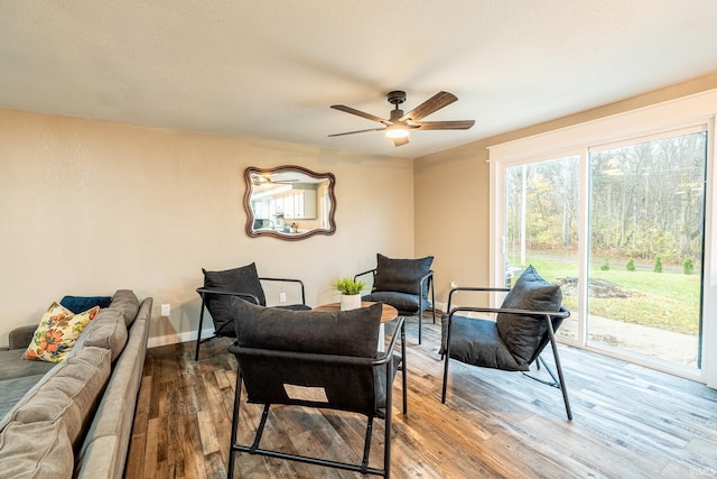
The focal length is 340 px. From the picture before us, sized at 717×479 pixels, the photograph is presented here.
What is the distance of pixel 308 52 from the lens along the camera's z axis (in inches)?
79.8

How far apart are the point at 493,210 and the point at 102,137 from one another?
421cm

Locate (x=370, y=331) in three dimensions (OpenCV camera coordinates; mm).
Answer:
(52, 409, 1502)

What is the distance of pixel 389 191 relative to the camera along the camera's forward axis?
16.6 feet

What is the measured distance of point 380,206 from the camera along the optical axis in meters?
4.97

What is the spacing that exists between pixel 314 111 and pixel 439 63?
127 cm

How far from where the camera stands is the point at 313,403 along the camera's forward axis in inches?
65.6

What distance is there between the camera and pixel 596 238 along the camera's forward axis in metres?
3.24

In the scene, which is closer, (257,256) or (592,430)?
(592,430)

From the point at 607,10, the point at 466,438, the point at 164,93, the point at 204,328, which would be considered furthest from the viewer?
the point at 204,328

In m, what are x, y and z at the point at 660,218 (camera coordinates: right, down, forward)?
(2.54, -0.18, 2.84)

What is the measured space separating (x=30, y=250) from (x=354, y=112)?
3.14m

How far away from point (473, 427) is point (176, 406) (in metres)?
2.02

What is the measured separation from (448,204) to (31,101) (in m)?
4.38

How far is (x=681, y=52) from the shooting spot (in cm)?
210

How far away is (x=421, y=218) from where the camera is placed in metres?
5.12

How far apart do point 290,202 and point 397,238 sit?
5.80 ft

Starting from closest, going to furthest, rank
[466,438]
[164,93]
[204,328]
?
[466,438] < [164,93] < [204,328]

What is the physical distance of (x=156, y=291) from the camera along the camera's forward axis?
350 centimetres

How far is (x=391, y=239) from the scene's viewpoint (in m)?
5.09

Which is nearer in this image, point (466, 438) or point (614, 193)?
point (466, 438)

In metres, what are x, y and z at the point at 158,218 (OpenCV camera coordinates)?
(-2.08, -0.22, 3.51)
